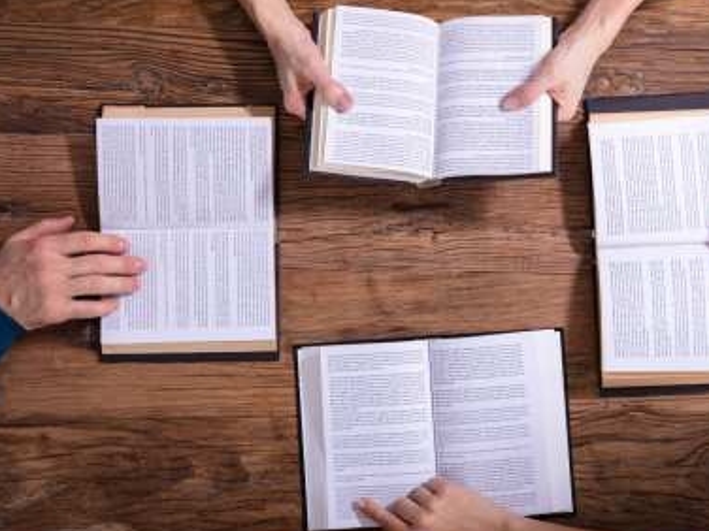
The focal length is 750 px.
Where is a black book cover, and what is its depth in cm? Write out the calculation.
Position in the image: (672, 104)
Opposite edges: (668, 390), (672, 96)
Apparent span = √((672 - 668)² + (390 - 96)²) = 294 px
True span ≈ 30.6 cm
Distance from the camera = focal length × true span / apparent span = 750 × 30.6 / 294 = 78.1 cm
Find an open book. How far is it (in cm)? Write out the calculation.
Position in the image: (681, 241)
Opposite edges: (666, 98), (692, 388)
Apparent span = √((692 - 666)² + (388 - 98)²) = 291 px
True span ≈ 29.9 cm
Distance from the camera = focal length × true span / apparent span = 750 × 29.9 / 291 = 77.1 cm
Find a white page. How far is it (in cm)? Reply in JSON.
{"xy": [687, 313], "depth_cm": 76.8}
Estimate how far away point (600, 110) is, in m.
0.782
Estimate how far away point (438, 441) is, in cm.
77.0
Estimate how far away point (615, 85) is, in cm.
78.8
